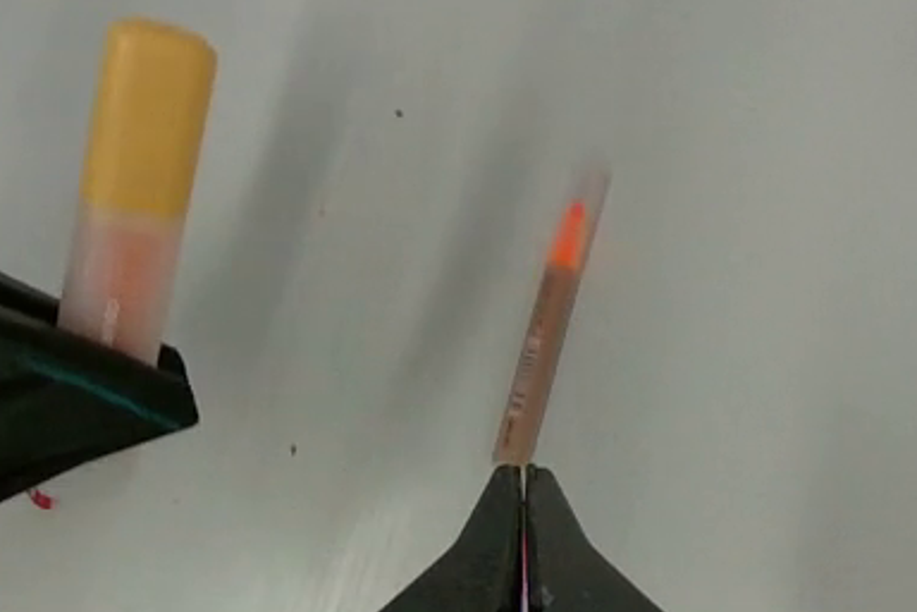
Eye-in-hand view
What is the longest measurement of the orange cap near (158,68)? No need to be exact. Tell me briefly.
close to 41 millimetres

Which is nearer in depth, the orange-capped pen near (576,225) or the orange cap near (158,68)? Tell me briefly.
Looks like the orange cap.

